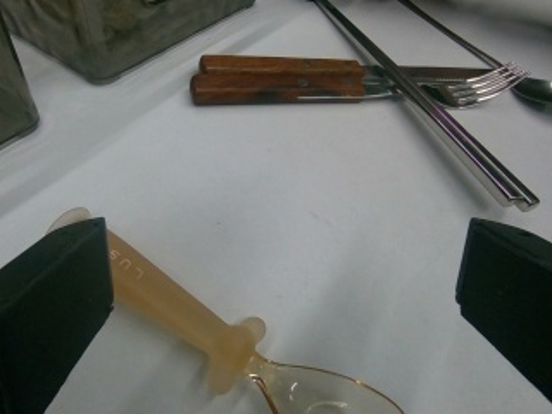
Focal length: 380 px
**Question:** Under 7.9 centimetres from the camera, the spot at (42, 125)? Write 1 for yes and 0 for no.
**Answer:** 0

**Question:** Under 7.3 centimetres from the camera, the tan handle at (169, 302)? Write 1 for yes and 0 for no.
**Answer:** 0

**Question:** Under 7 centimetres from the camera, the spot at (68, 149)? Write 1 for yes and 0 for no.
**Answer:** 0

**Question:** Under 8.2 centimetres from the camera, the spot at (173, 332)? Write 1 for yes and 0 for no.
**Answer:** 0

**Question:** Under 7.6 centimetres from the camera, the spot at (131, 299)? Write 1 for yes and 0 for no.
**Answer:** 0

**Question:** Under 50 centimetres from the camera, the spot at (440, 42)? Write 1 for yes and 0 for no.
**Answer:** 1

